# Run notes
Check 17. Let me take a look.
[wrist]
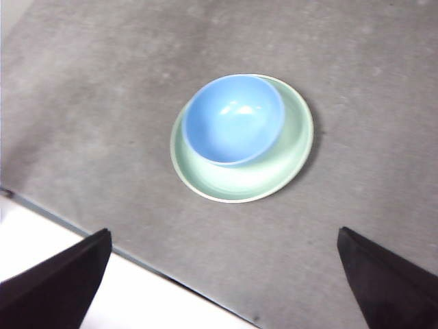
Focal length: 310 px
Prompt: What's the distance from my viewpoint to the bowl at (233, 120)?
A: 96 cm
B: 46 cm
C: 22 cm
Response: B

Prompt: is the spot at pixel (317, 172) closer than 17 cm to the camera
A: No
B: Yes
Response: A

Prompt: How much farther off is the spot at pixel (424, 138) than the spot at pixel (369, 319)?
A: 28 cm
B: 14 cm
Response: A

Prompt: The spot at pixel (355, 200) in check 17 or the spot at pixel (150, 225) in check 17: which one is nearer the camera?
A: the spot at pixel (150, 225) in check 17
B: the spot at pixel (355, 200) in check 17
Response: B

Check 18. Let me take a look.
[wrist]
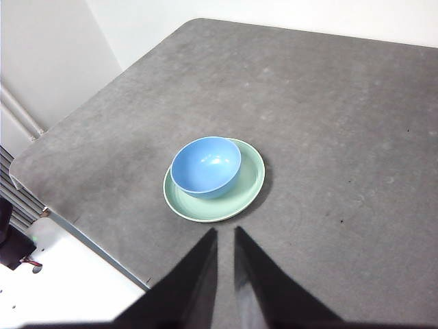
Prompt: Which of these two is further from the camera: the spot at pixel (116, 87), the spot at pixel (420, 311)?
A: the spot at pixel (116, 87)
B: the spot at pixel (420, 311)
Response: A

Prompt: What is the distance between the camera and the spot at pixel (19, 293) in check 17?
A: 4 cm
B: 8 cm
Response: B

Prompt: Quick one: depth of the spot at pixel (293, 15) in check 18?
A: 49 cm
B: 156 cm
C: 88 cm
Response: C

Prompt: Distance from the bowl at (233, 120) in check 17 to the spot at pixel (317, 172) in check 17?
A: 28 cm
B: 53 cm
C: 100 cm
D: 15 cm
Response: D

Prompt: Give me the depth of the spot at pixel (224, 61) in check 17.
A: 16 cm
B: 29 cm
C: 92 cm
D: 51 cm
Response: D

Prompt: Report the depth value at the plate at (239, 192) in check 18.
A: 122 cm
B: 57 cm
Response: B

